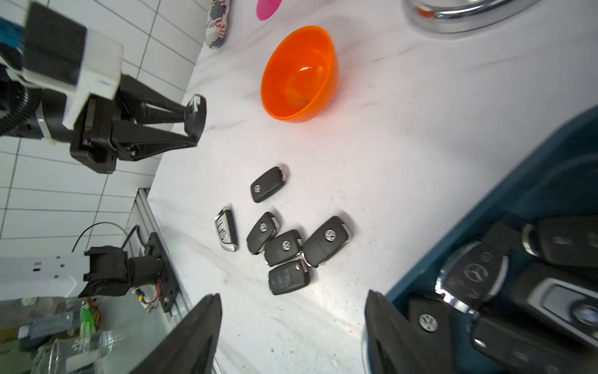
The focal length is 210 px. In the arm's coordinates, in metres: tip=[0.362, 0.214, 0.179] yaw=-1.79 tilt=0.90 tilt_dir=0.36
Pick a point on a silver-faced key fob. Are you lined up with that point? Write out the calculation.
Silver-faced key fob: at (225, 222)
Spot straight below the gripper: (377, 271)
Gap right in the picture ~ -0.253 m
Gap up in the picture ~ 0.061 m
Picture right, in the arm's axes = (cos(yaw), sin(yaw)) = (cos(-1.79), sin(-1.79)) = (-0.217, -0.976)
Picture up, in the arm's axes = (-sin(yaw), cos(yaw)) = (0.976, -0.217)
Move = gap right * picture right + gap up * picture up = -0.253 * (-0.217, -0.976) + 0.061 * (0.976, -0.217) = (0.114, 0.234) m
New position = tip + move = (0.362, 0.214) + (0.114, 0.234) = (0.476, 0.448) m
Length of the move = sqrt(0.114**2 + 0.234**2) = 0.260 m
Lined up (within 0.02 m)? 0.260 >= 0.02, so no
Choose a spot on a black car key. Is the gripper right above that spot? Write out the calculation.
Black car key: at (287, 277)
Spot straight below the gripper: (377, 271)
Gap right in the picture ~ -0.112 m
Gap up in the picture ~ -0.013 m
Picture right, in the arm's axes = (cos(yaw), sin(yaw)) = (cos(-1.79), sin(-1.79)) = (-0.217, -0.976)
Picture up, in the arm's axes = (-sin(yaw), cos(yaw)) = (0.976, -0.217)
Move = gap right * picture right + gap up * picture up = -0.112 * (-0.217, -0.976) + (-0.013) * (0.976, -0.217) = (0.012, 0.112) m
New position = tip + move = (0.362, 0.214) + (0.012, 0.112) = (0.374, 0.326) m
Length of the move = sqrt(0.012**2 + 0.112**2) = 0.113 m
Lined up (within 0.02 m)? 0.113 >= 0.02, so no
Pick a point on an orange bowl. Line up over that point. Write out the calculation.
Orange bowl: at (300, 81)
Spot straight below the gripper: (377, 271)
Gap right in the picture ~ -0.080 m
Gap up in the picture ~ 0.243 m
Picture right, in the arm's axes = (cos(yaw), sin(yaw)) = (cos(-1.79), sin(-1.79)) = (-0.217, -0.976)
Picture up, in the arm's axes = (-sin(yaw), cos(yaw)) = (0.976, -0.217)
Move = gap right * picture right + gap up * picture up = -0.080 * (-0.217, -0.976) + 0.243 * (0.976, -0.217) = (0.255, 0.025) m
New position = tip + move = (0.362, 0.214) + (0.255, 0.025) = (0.617, 0.239) m
Length of the move = sqrt(0.255**2 + 0.025**2) = 0.256 m
Lined up to begin with (within 0.02 m)? 0.256 >= 0.02, so no
